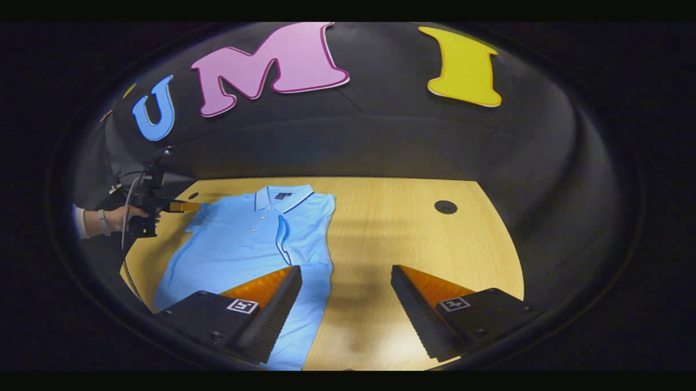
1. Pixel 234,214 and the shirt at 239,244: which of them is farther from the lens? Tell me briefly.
The farther one is pixel 234,214.
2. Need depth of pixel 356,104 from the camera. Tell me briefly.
Looks like 31.7cm.
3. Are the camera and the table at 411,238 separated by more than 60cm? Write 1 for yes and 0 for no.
0
